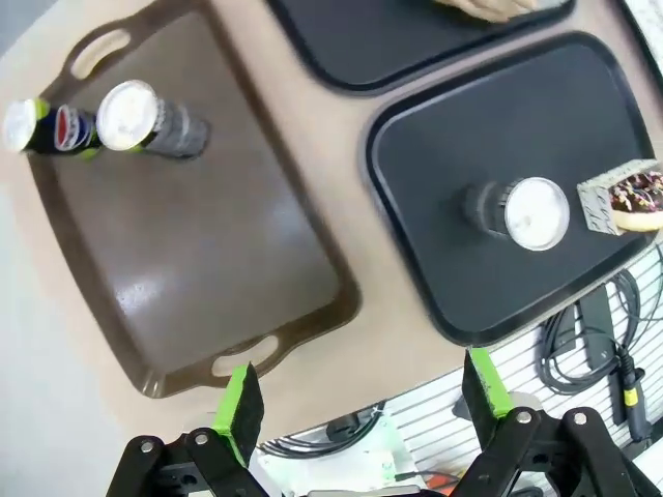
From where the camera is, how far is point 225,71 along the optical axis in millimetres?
334

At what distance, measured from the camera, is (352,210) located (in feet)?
1.174

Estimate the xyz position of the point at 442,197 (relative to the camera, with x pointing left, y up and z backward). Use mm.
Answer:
(-108, 54, -350)

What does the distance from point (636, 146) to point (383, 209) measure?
32.4cm

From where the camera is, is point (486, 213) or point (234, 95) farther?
point (234, 95)

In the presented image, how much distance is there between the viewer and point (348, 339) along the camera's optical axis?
384mm

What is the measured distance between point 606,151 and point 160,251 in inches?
19.83

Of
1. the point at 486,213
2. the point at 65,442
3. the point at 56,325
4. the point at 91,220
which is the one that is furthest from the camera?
the point at 65,442

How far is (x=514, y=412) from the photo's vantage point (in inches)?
3.62

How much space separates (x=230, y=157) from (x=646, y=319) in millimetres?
735

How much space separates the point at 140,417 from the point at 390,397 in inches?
12.74

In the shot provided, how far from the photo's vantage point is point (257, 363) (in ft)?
1.233

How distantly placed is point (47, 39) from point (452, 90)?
50.5cm

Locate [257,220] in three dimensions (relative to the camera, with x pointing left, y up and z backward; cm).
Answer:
(7.2, 3.3, -35.9)

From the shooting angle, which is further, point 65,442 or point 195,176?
point 65,442

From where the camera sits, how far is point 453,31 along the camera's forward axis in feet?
1.044

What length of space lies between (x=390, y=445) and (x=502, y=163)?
466 millimetres

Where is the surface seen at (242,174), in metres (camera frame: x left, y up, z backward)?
(0.085, 0.076, -0.352)

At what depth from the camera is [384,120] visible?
339 millimetres

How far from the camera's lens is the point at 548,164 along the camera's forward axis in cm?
34.0

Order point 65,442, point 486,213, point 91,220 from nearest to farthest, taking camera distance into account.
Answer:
point 486,213 < point 91,220 < point 65,442

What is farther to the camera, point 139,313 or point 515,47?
point 139,313

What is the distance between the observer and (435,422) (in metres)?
0.560
